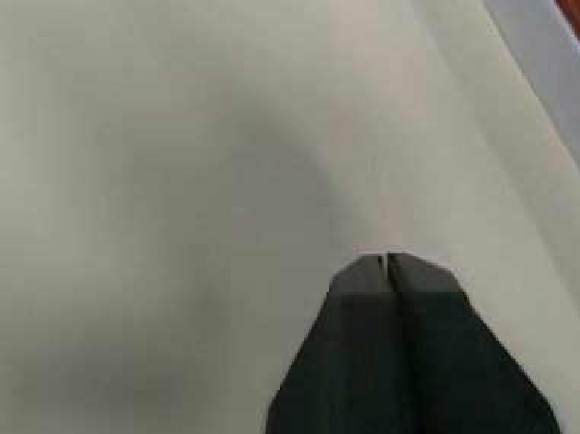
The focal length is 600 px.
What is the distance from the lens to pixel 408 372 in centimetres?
6.4

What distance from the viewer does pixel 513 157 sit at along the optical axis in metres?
0.150

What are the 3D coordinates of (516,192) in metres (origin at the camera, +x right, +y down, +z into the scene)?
(0.056, -0.006, 0.146)

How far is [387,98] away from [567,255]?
0.195 feet

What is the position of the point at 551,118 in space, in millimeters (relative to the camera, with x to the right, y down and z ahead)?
(70, -27, 157)

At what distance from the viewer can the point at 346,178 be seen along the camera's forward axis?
0.143m

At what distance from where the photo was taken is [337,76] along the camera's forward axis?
156 mm

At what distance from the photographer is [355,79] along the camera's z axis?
156 mm

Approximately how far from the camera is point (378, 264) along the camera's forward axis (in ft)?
0.283

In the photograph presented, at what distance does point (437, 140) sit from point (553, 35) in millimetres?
44

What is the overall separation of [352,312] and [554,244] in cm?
8.8

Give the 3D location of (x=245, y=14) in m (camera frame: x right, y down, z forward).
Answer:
(-0.012, -0.054, 0.162)

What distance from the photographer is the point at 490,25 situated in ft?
0.555

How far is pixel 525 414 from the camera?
0.196ft

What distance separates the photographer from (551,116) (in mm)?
157
